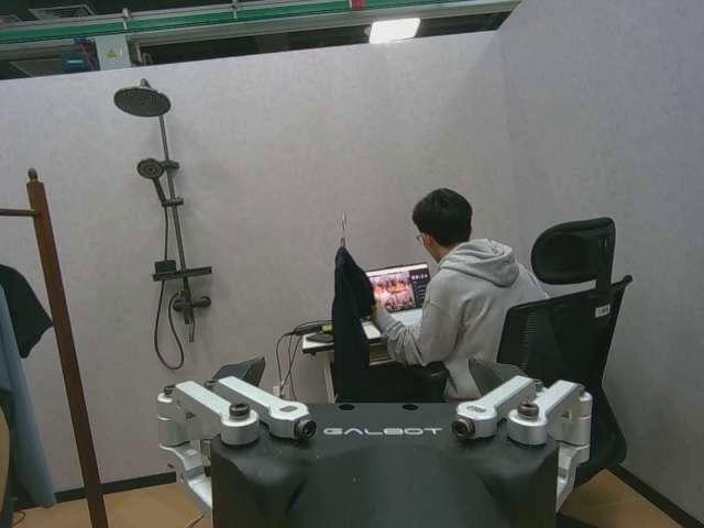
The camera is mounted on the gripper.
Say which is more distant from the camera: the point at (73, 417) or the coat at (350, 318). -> point at (73, 417)
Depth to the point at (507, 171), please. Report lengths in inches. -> 94.5
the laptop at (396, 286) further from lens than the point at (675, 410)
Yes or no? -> yes
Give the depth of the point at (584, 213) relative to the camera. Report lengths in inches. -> 71.8
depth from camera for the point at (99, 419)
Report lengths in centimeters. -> 227.6
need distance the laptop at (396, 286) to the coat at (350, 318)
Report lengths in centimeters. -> 95.5
